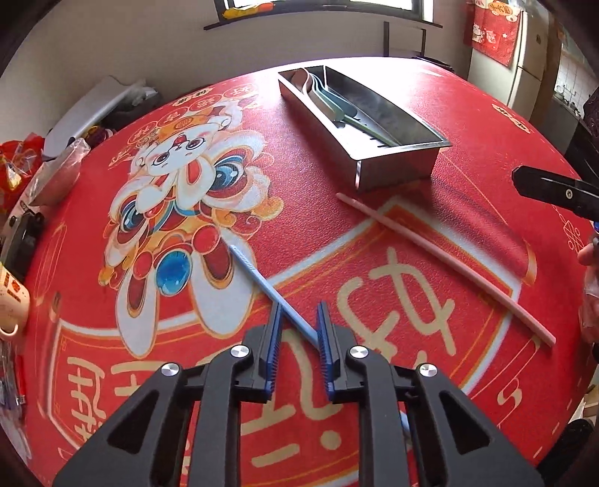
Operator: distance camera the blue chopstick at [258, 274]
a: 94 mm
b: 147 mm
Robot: b: 147 mm
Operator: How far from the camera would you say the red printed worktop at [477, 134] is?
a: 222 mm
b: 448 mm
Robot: a: 222 mm
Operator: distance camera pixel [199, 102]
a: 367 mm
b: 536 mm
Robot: a: 367 mm
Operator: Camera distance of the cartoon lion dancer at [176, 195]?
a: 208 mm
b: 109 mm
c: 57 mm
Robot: a: 208 mm
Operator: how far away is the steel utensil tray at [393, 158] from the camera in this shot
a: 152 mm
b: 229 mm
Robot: a: 152 mm
